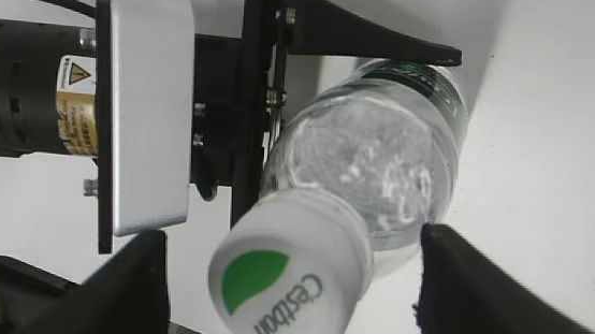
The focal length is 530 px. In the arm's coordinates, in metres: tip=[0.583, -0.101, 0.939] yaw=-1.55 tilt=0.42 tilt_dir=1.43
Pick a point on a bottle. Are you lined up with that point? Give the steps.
Bottle: pixel (359, 171)
Where the gripper would land: (293, 270)
Error right in the picture ≈ 0.005 m
Error up in the picture ≈ 0.012 m
Picture right, in the arm's axes = (cos(yaw), sin(yaw)) = (cos(-1.55), sin(-1.55)) = (0.021, -1.000)
Picture up, in the arm's axes = (-sin(yaw), cos(yaw)) = (1.000, 0.021)
Move = error right × picture right + error up × picture up = 0.005 × (0.021, -1.000) + 0.012 × (1.000, 0.021) = (0.012, -0.005) m
Target = tip + move = (0.583, -0.101) + (0.012, -0.005) = (0.595, -0.106) m
Length of the move = √(0.012² + (-0.005)²) = 0.013 m
Lined up (within 0.02 m)? 0.013 < 0.02, so yes
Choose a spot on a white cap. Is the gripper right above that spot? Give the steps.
White cap: pixel (290, 273)
Where the gripper would land: (293, 270)
Error right in the picture ≈ 0.005 m
Error up in the picture ≈ 0.009 m
Picture right, in the arm's axes = (cos(yaw), sin(yaw)) = (cos(-1.55), sin(-1.55)) = (0.021, -1.000)
Picture up, in the arm's axes = (-sin(yaw), cos(yaw)) = (1.000, 0.021)
Move = error right × picture right + error up × picture up = 0.005 × (0.021, -1.000) + 0.009 × (1.000, 0.021) = (0.009, -0.005) m
Target = tip + move = (0.583, -0.101) + (0.009, -0.005) = (0.592, -0.106) m
Length of the move = √(0.009² + (-0.005)²) = 0.010 m
Lined up (within 0.02 m)? 0.010 < 0.02, so yes
